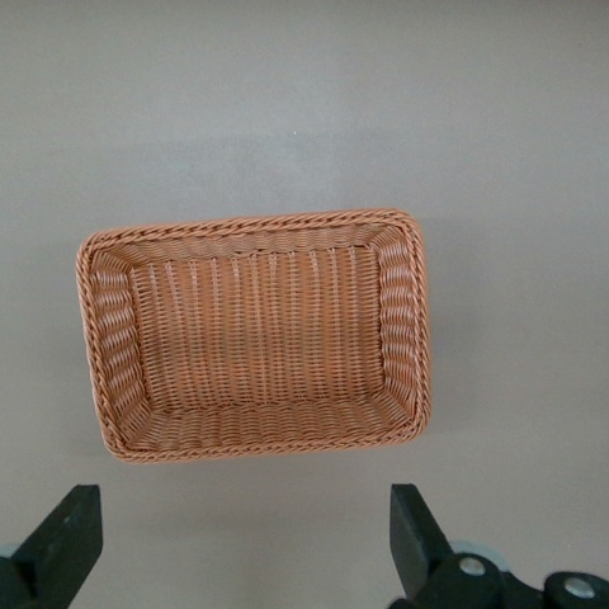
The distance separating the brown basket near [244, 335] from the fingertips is 15.3 inches.
